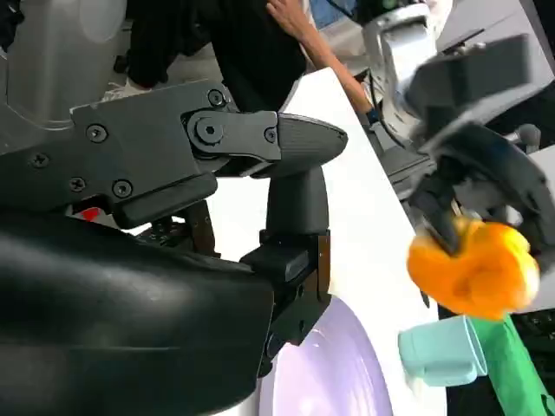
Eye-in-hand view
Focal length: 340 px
Input: How far is pixel (541, 221) from where the picture was taken?
Output: 22.5cm.
Input: How far is pixel (525, 176) from where the picture was taken?
Output: 22.7cm.
Input: How far is pixel (474, 146) from where the picture was taken?
Output: 23.8cm.
Input: How far is pixel (528, 197) from where the picture was taken?
Output: 22.7cm.
Input: How far is pixel (449, 178) from where the picture was taken?
Output: 25.3cm.
